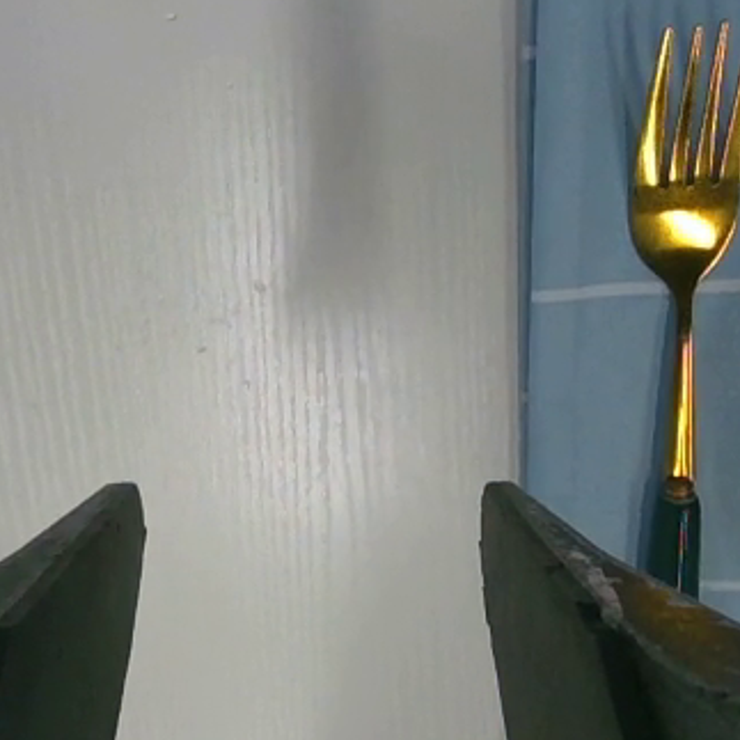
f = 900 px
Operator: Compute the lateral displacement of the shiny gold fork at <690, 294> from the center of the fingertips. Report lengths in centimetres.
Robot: Something like 9.1 cm to the right.
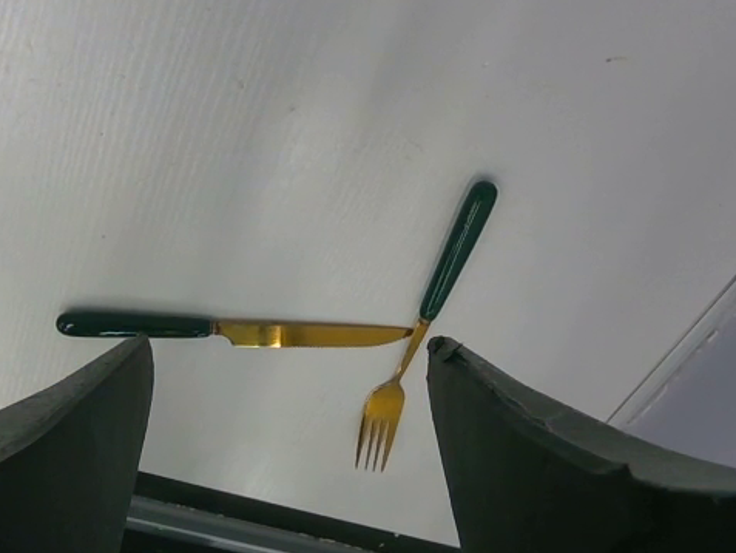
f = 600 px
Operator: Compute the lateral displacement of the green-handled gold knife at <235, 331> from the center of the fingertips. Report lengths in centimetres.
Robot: Something like 3.2 cm to the left.
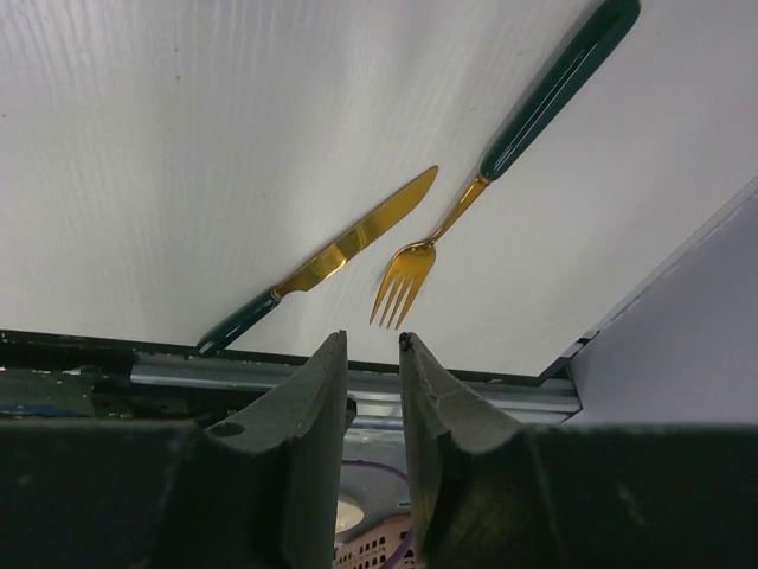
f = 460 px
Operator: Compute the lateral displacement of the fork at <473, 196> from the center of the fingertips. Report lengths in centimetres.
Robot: Something like 4.7 cm to the right.
